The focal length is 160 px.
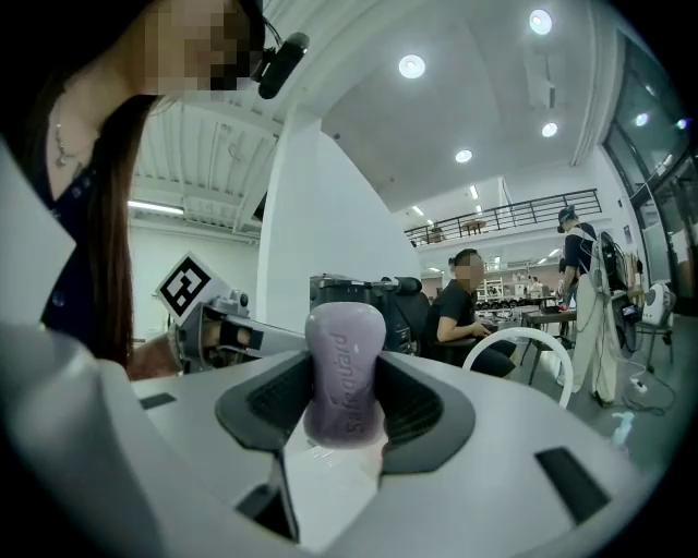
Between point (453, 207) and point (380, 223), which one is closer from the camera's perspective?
point (380, 223)

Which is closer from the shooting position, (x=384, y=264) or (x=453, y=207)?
(x=384, y=264)

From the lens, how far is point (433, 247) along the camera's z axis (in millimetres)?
5507

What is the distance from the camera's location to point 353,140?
4101 mm

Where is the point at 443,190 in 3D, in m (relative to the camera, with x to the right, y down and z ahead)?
(3.754, -3.292, 5.453)

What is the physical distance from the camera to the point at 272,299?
2.423ft

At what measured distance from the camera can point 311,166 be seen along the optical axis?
0.96m

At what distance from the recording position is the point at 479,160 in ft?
12.56

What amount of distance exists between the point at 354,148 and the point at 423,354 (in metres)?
5.67

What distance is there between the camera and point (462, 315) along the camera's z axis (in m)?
0.92

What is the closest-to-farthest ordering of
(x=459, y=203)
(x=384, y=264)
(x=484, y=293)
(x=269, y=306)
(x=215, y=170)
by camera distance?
(x=269, y=306) → (x=215, y=170) → (x=384, y=264) → (x=484, y=293) → (x=459, y=203)

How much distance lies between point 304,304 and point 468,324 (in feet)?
3.45

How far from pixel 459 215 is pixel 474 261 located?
20.038ft

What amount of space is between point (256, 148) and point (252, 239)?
2590mm

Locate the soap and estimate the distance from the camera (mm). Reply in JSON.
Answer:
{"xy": [346, 370], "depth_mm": 81}

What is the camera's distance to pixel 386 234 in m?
3.12

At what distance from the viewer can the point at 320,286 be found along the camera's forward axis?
1206mm

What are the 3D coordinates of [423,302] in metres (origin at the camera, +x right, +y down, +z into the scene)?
(0.678, 0.243, 1.361)
